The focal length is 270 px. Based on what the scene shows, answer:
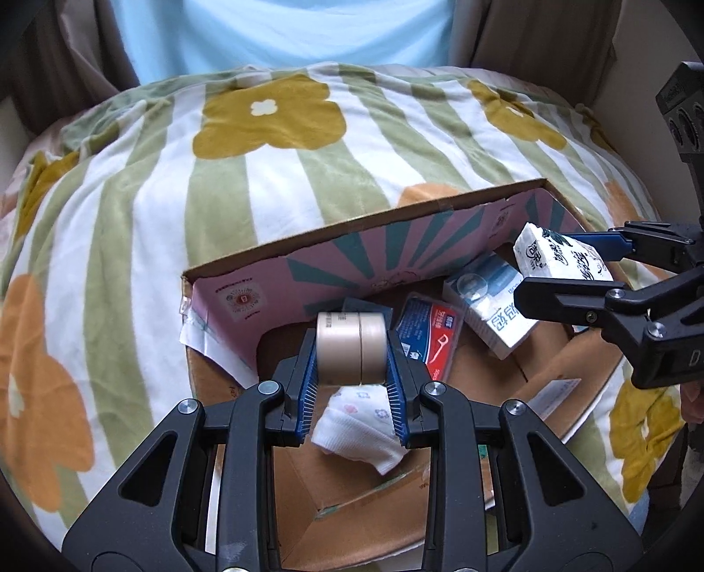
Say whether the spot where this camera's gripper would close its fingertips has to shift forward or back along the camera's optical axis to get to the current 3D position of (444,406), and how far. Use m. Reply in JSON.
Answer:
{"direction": "back", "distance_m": 0.061}

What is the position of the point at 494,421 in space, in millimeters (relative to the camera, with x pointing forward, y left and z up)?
(66, -44, -47)

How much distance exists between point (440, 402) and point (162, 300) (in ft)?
0.766

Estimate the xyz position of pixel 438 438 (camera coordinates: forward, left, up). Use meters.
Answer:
(0.066, -0.025, -0.050)

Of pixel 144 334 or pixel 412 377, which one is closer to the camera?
pixel 412 377

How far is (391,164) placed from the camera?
32.8cm

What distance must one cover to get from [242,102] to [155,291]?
1.202ft

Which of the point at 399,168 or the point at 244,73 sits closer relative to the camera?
the point at 399,168

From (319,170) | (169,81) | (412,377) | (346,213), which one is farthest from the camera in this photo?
(169,81)

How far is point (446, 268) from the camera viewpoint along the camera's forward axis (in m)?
0.239

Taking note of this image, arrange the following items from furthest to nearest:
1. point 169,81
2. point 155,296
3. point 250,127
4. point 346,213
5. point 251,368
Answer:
point 169,81
point 250,127
point 346,213
point 155,296
point 251,368

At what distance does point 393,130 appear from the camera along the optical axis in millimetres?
381

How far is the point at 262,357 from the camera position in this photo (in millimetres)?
201

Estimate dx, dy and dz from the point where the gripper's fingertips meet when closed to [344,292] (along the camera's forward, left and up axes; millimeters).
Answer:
(81, 6, 17)

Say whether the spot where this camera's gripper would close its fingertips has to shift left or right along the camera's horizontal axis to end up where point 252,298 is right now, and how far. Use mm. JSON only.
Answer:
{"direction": "left", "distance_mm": 67}

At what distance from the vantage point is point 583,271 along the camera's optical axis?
0.099 meters

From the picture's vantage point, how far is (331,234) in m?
0.162

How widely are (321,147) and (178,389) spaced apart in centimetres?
32.9

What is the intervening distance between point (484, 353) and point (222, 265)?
0.719 ft

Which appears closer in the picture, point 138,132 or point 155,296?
point 155,296

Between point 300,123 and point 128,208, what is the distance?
0.271 m

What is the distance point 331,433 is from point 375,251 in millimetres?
125

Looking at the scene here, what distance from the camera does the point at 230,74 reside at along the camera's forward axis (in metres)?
0.428

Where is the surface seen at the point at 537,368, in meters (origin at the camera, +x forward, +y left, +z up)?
(0.204, -0.178, -0.096)

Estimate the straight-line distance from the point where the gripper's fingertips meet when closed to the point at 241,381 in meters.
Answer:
0.081

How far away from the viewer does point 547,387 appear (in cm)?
15.0

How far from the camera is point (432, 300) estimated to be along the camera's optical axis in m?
0.219
